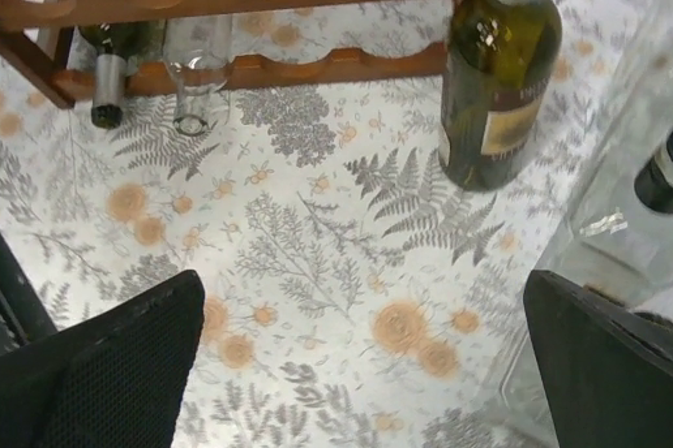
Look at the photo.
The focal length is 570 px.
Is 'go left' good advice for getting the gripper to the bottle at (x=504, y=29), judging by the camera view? no
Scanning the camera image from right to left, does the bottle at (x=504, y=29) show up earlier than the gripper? yes
